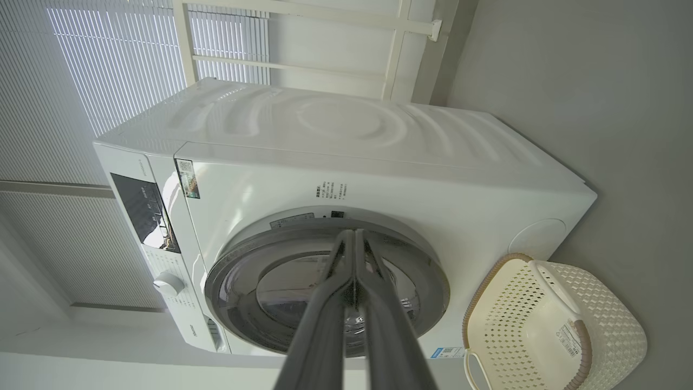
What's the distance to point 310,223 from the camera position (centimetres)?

About 39.4 centimetres

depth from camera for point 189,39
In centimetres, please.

About 88.6 centimetres

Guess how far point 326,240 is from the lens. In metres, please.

About 0.397 metres

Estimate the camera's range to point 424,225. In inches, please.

About 17.7 inches

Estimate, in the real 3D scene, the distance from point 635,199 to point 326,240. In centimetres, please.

About 48.5 centimetres

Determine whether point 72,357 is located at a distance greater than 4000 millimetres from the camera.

No

